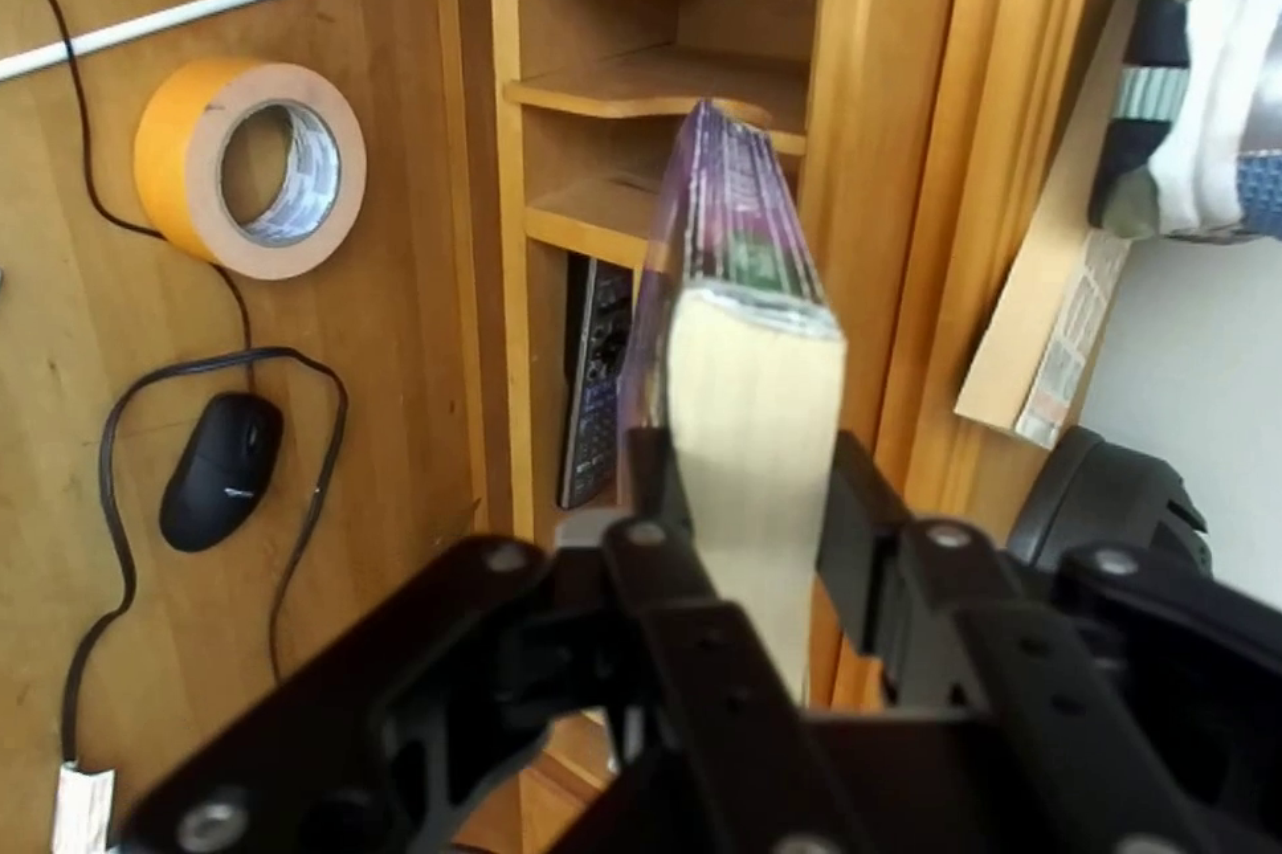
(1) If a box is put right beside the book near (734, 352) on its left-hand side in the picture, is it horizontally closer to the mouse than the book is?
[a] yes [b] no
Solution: [a]
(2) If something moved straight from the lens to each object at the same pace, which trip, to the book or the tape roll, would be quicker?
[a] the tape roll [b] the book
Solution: [b]
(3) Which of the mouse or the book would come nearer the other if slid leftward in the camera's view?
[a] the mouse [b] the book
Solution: [b]
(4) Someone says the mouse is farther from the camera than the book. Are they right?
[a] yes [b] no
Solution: [a]
